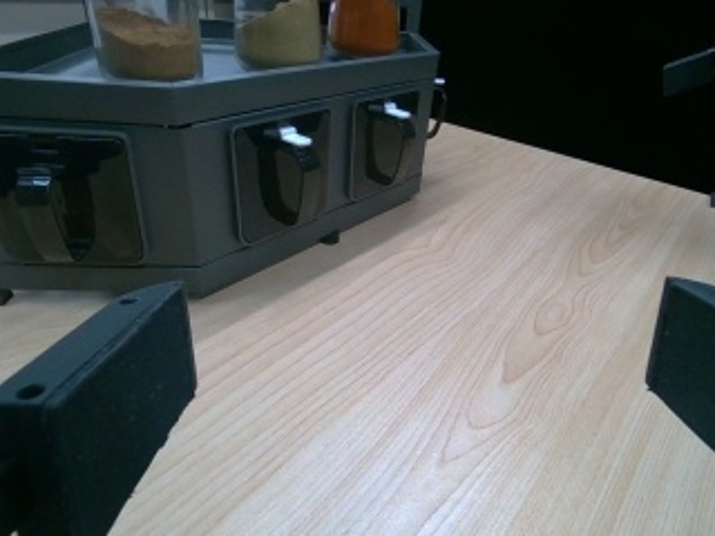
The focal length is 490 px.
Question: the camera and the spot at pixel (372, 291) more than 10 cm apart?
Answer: Yep.

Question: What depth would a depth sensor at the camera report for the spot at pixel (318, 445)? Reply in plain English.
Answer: Along the camera's viewing axis, the spot at pixel (318, 445) is 23.1 cm out.

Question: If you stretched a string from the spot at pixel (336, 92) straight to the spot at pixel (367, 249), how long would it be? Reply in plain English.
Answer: In the real scene, the spot at pixel (336, 92) and the spot at pixel (367, 249) are separated by 12.4 cm, point to point.

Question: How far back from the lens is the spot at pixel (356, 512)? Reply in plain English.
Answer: The distance from the camera to the spot at pixel (356, 512) is 20.2 cm.

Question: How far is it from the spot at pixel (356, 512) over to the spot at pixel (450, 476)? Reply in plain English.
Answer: In the real scene, the spot at pixel (356, 512) and the spot at pixel (450, 476) are separated by 4.7 cm, point to point.

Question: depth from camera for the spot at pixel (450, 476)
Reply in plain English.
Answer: The z-distance from the camera to the spot at pixel (450, 476) is 21.9 cm.

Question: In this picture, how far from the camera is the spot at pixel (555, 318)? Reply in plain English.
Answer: The camera is separated from the spot at pixel (555, 318) by 33.3 cm.

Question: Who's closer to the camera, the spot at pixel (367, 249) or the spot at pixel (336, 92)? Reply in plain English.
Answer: Of the spot at pixel (367, 249) and the spot at pixel (336, 92), the shallower in depth is the spot at pixel (336, 92).

